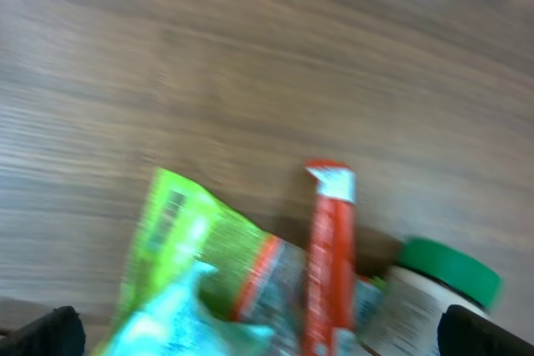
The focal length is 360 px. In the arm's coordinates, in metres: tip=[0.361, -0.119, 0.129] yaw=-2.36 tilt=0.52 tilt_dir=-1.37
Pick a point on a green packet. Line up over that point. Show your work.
Green packet: pixel (191, 230)
Spot straight below the gripper: (197, 250)
Offset right in the image ≈ -0.003 m
Offset up in the image ≈ 0.011 m
Image right, in the arm's axes = (cos(yaw), sin(yaw)) = (cos(-2.36), sin(-2.36)) = (-0.710, -0.704)
Image up, in the arm's axes = (-sin(yaw), cos(yaw)) = (0.704, -0.710)
Move = offset right × image right + offset up × image up = -0.003 × (-0.710, -0.704) + 0.011 × (0.704, -0.710) = (0.010, -0.006) m
New position = tip + move = (0.361, -0.119) + (0.010, -0.006) = (0.371, -0.125) m
Length of the move = √(0.010² + (-0.006)²) = 0.012 m
Lined up to begin with (within 0.02 m)? 0.012 < 0.02, so yes
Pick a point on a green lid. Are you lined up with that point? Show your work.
Green lid: pixel (428, 258)
Spot straight below the gripper: (197, 250)
Offset right in the image ≈ 0.146 m
Offset up in the image ≈ -0.007 m
Image right, in the arm's axes = (cos(yaw), sin(yaw)) = (cos(-2.36), sin(-2.36)) = (-0.710, -0.704)
Image up, in the arm's axes = (-sin(yaw), cos(yaw)) = (0.704, -0.710)
Move = offset right × image right + offset up × image up = 0.146 × (-0.710, -0.704) + (-0.007) × (0.704, -0.710) = (-0.109, -0.098) m
New position = tip + move = (0.361, -0.119) + (-0.109, -0.098) = (0.252, -0.217) m
Length of the move = √((-0.109)² + (-0.098)²) = 0.147 m
Lined up (within 0.02 m)? 0.147 ≥ 0.02, so no
